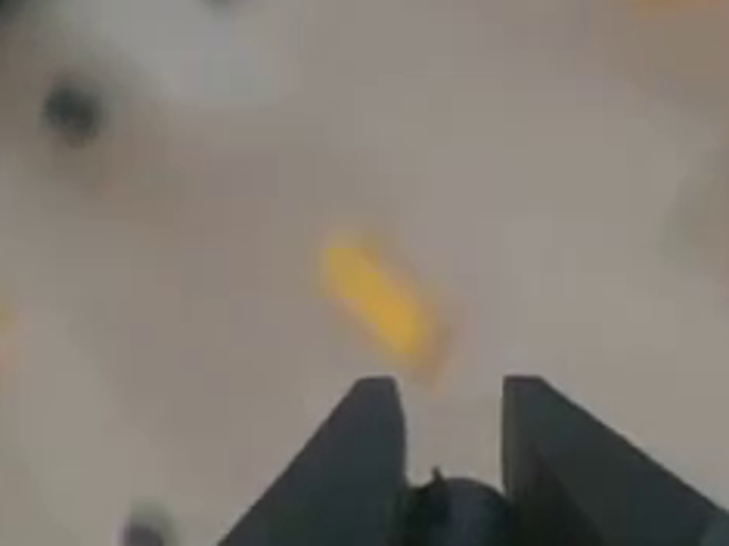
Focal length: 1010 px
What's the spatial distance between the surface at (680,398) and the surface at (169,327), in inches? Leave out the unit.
7.9

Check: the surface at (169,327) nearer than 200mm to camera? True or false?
false

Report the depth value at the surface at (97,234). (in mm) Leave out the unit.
450

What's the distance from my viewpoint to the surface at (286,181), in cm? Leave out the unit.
40.7

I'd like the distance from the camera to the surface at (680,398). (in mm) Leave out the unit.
271

